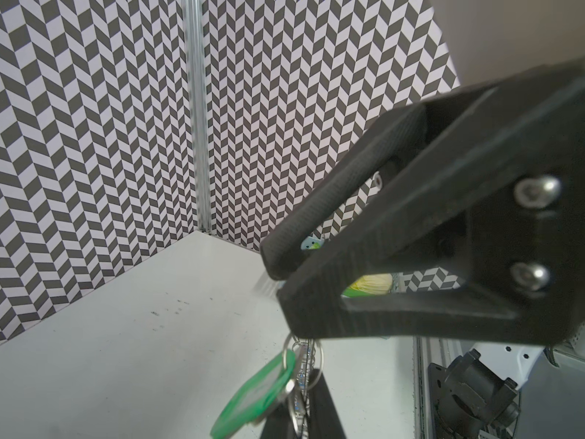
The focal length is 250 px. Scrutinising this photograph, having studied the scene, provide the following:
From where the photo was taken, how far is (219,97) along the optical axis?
0.671 meters

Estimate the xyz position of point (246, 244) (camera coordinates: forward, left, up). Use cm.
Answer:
(80.4, 14.7, -8.2)

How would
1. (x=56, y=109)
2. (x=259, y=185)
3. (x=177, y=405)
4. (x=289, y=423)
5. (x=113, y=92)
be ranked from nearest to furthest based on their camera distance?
(x=289, y=423)
(x=177, y=405)
(x=56, y=109)
(x=113, y=92)
(x=259, y=185)

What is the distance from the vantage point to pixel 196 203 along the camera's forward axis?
0.807 metres

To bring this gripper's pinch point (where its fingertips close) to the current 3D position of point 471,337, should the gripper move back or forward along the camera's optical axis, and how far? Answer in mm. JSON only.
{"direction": "back", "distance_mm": 18}

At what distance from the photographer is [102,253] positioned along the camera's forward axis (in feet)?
1.776

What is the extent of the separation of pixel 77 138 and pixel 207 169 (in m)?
0.338

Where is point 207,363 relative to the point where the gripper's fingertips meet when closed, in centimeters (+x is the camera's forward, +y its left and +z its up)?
(33.2, 15.2, -18.6)

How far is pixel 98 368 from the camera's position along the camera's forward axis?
39.0 cm

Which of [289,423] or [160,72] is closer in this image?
[289,423]

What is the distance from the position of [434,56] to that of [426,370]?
0.568 m

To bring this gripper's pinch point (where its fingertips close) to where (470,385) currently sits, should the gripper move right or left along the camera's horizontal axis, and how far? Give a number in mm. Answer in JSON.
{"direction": "right", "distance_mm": 241}

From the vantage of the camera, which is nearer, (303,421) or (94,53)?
(303,421)

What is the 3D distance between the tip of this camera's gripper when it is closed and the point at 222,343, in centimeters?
43.0

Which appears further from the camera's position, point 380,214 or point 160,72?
point 160,72

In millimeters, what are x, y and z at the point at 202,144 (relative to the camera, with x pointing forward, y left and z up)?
(732, 263, 202)

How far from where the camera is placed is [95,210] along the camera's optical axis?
51.0 centimetres

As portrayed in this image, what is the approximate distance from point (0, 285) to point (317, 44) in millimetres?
710

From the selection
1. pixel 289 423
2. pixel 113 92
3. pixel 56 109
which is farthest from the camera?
pixel 113 92

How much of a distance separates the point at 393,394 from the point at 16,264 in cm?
68.0

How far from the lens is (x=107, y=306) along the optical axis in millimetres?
488

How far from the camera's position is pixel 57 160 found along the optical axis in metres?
0.431

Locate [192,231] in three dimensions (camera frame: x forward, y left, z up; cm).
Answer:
(80.9, 33.0, -4.0)

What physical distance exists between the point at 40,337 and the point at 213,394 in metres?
0.327

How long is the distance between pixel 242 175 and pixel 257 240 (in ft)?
0.643

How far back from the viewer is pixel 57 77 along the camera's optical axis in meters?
0.412

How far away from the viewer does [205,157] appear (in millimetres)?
749
